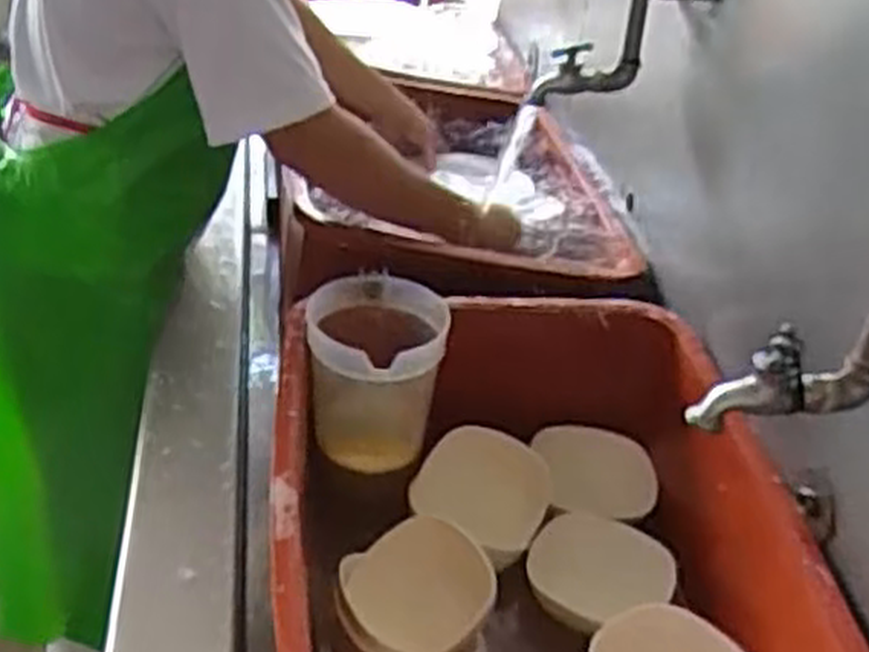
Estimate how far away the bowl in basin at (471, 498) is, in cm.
112.2
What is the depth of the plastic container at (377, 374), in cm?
113.0
